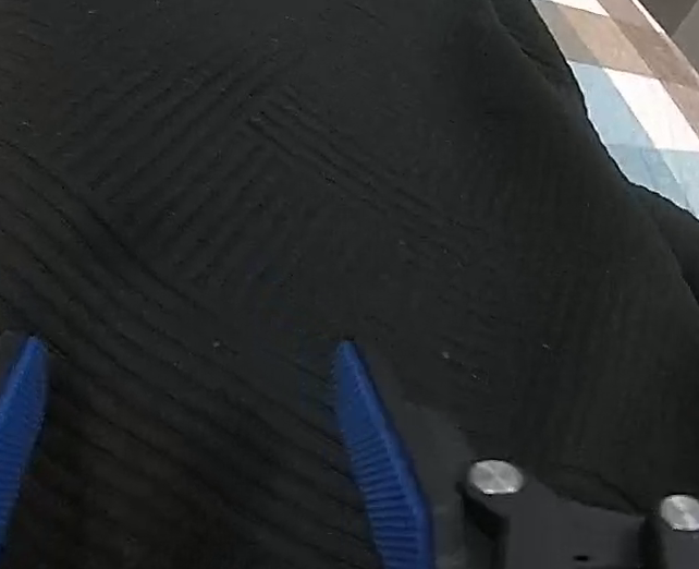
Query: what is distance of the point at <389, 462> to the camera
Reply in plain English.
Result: Its depth is about 92 mm.
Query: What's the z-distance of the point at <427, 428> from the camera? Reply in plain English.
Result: Close to 98 mm.
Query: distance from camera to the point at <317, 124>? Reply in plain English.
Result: The camera is 208 mm from the point at <317, 124>.
